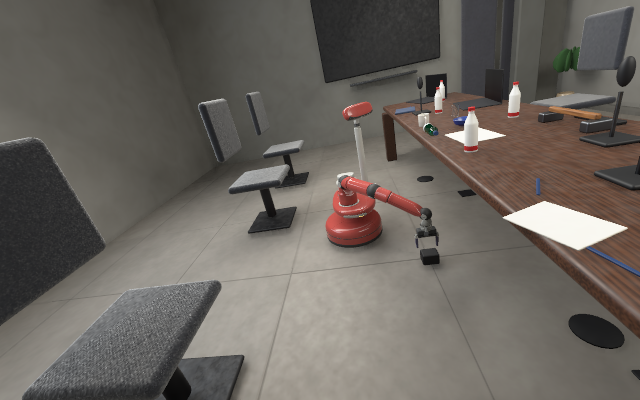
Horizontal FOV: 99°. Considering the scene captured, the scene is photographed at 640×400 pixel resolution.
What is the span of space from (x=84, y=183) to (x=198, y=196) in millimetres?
1426

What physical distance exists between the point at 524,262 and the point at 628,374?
696 mm

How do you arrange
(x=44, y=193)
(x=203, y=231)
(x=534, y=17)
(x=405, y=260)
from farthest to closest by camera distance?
1. (x=534, y=17)
2. (x=203, y=231)
3. (x=405, y=260)
4. (x=44, y=193)

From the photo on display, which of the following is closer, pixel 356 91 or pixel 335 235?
pixel 335 235

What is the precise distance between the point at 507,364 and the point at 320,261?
1.267 m

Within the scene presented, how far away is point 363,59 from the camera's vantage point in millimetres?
4948

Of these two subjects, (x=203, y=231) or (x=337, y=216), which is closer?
(x=337, y=216)

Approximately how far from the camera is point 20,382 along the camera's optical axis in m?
1.649

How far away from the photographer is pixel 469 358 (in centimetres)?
123.9

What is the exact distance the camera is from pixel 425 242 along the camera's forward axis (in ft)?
6.807

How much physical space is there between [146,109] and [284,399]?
4.664 metres

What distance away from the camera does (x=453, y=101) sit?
3.114 metres

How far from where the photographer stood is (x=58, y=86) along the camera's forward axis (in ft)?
10.030

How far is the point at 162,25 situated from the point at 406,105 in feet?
15.606

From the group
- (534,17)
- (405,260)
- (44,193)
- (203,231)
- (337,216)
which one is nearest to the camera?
(44,193)

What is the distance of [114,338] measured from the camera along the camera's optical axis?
1050mm

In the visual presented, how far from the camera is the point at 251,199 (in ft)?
12.196

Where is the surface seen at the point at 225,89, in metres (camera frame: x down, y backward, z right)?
(-2.192, -5.413, -1.874)

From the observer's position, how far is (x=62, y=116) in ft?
10.005

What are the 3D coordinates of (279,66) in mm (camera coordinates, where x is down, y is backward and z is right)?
(-2526, -5164, -766)

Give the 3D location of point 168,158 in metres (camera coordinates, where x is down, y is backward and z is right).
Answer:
(-0.709, -4.660, -2.587)

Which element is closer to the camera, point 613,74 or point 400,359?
point 400,359

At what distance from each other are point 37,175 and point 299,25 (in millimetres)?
4946
